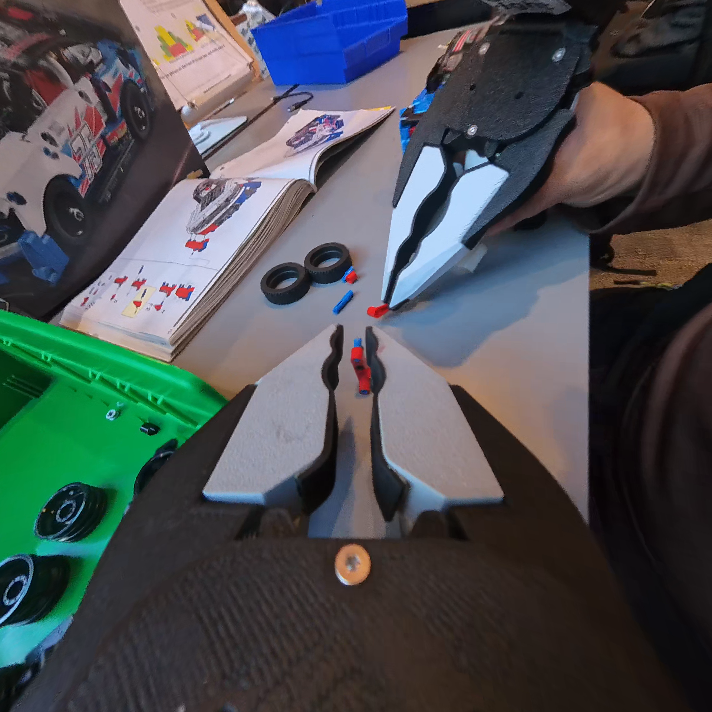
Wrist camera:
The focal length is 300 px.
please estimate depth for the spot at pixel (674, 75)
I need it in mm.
Approximately 850 millimeters.
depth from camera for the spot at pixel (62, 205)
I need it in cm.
I'd say 32.4 centimeters.
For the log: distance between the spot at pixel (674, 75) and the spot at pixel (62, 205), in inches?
Approximately 58.1 inches.
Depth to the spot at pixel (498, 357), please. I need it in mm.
Looks like 190 millimeters.
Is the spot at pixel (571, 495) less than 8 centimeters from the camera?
nope
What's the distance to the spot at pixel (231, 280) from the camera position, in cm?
Maybe 29.2 centimeters.
